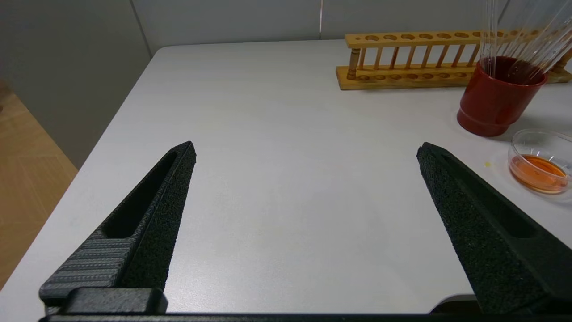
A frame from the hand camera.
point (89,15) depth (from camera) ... 62 centimetres.
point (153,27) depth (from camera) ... 65 centimetres.
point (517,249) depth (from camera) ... 7 centimetres.
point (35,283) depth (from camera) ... 29 centimetres.
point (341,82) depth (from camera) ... 51 centimetres.
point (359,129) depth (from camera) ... 44 centimetres.
